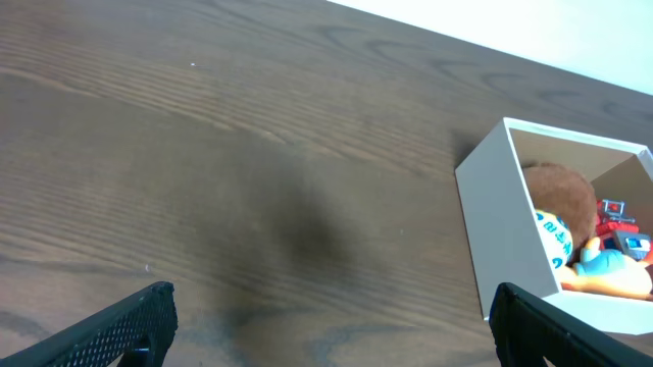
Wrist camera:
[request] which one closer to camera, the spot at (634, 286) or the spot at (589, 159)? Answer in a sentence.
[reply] In the comparison between the spot at (634, 286) and the spot at (589, 159), the closer to the camera is the spot at (634, 286).
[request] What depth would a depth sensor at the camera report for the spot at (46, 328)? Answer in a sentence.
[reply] In this image, the depth of the spot at (46, 328) is roughly 25.1 cm.
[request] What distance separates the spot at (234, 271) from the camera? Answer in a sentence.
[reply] Along the camera's viewing axis, the spot at (234, 271) is 30.3 cm out.
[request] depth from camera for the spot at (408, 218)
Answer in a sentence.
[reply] The spot at (408, 218) has a depth from the camera of 37.6 cm.
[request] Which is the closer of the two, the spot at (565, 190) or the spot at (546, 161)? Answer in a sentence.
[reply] Of the two, the spot at (565, 190) and the spot at (546, 161), the one nearest the camera is the spot at (565, 190).
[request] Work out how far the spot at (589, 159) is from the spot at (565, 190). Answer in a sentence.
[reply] The actual distance between the spot at (589, 159) and the spot at (565, 190) is close to 10.0 cm.
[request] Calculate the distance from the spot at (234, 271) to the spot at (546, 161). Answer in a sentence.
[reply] The distance separating the spot at (234, 271) and the spot at (546, 161) is roughly 37.9 cm.
